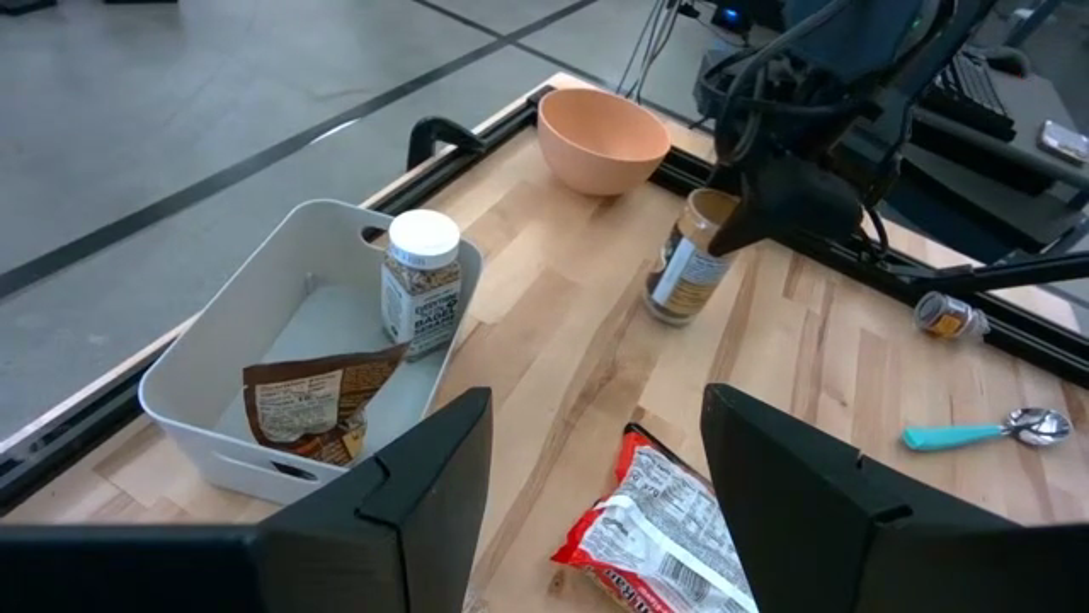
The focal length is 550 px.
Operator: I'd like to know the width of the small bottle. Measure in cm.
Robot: 5.3
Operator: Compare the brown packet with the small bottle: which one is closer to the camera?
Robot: brown packet
